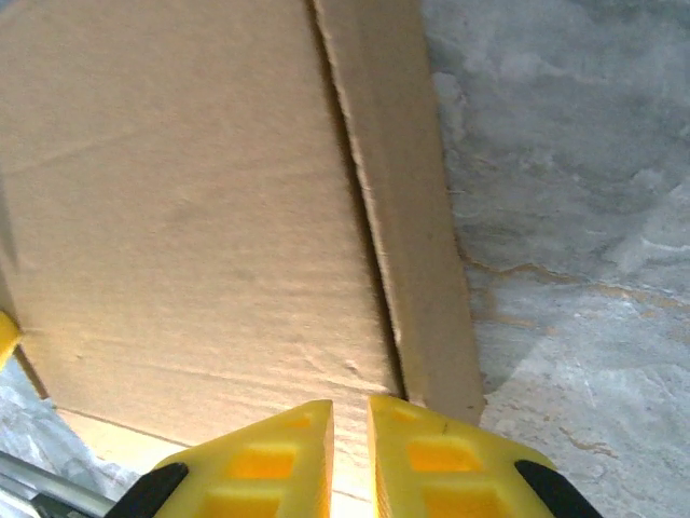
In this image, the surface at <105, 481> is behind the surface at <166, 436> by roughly 17.2cm.
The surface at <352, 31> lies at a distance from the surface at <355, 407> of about 8.4cm.
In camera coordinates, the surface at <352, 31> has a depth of 7.8cm.
